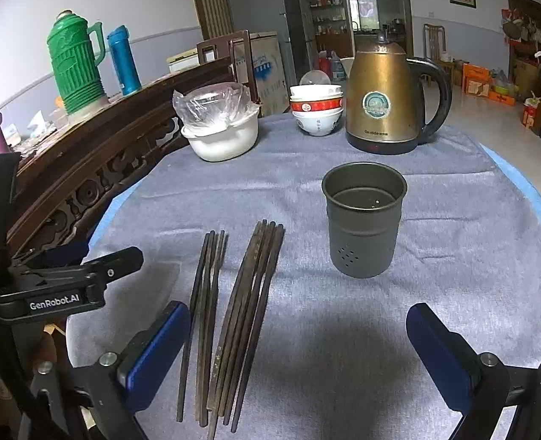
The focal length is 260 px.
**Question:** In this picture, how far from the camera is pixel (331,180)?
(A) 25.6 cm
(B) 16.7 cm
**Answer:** A

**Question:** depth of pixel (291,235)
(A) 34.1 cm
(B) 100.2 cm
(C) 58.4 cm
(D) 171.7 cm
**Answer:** A

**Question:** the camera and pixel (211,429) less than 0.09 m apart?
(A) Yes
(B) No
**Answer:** B

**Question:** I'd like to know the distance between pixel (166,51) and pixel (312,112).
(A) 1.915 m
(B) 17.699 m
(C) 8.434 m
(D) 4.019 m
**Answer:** A

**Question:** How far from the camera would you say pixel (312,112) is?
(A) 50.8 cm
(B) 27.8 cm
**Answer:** A

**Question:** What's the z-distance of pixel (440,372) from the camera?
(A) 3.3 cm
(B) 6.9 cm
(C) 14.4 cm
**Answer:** B

